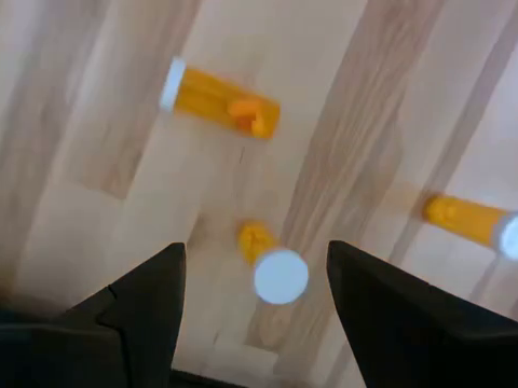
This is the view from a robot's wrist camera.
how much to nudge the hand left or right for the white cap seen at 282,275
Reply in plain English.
Probably 1.6cm to the right.

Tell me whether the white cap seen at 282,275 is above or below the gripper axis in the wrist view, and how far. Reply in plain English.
Approximately 3.4cm down.

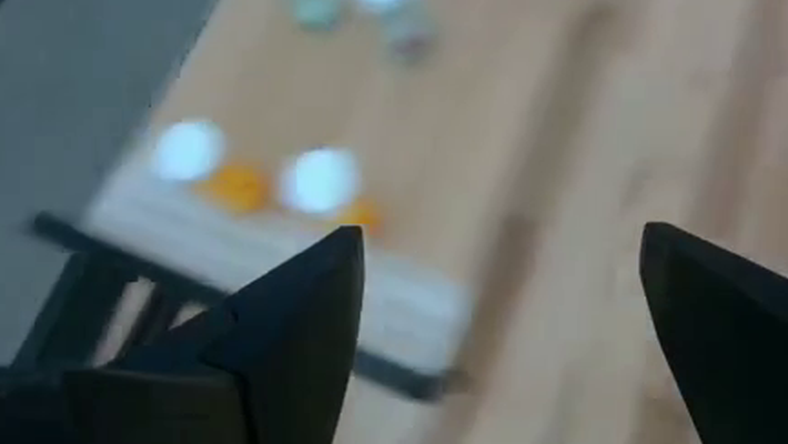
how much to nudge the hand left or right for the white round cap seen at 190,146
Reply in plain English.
Probably 11.6cm to the left.

